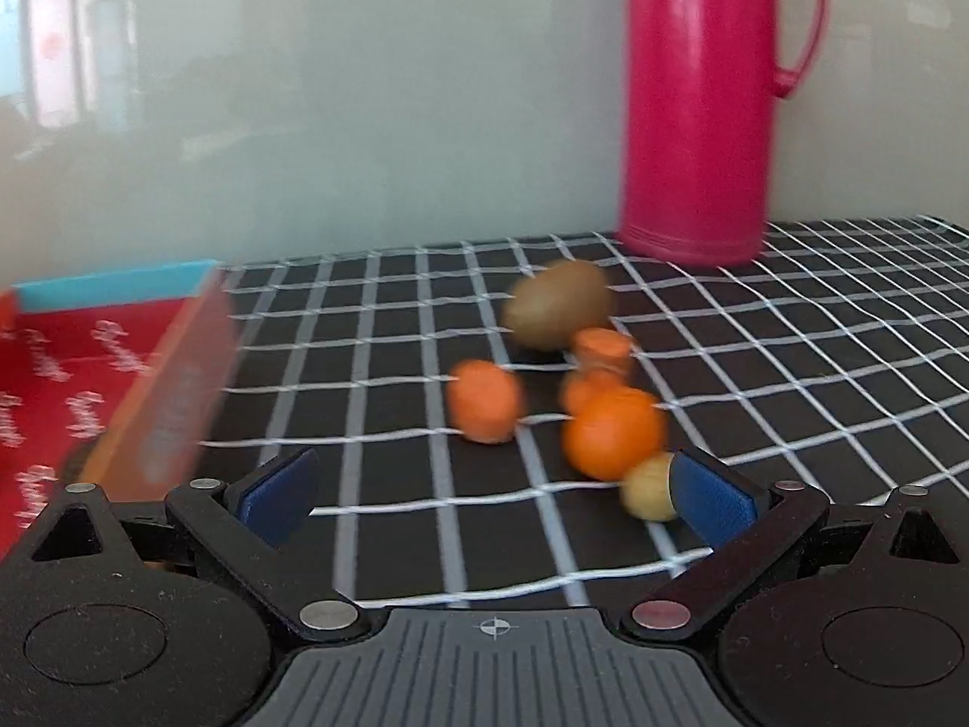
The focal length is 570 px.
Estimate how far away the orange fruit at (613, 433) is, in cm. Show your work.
Real size ≈ 4.2 cm
Edge pixels: (570, 463), (656, 404)
Apparent size = √((656 − 570)² + (463 − 404)²) = 104 px
Distance from the camera = focal length × real size / apparent size = 570 × 4.2 / 104 = 23.0 cm
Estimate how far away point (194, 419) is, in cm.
23.6
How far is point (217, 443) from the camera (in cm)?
24.8
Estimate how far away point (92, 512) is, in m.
0.07
